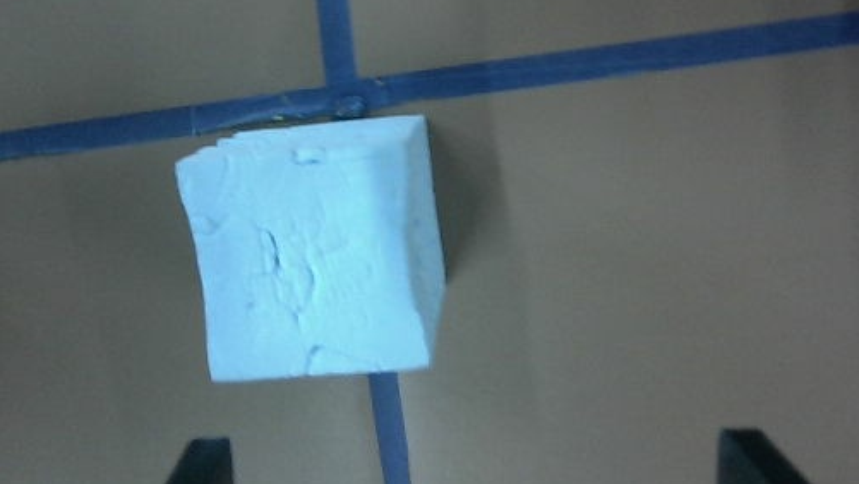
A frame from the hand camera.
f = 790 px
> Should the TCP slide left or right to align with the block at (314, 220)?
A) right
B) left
B
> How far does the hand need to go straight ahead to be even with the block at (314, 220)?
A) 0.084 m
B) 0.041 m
B
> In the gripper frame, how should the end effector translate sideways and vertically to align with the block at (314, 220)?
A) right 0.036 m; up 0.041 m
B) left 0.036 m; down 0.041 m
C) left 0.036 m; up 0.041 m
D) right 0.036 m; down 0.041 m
C
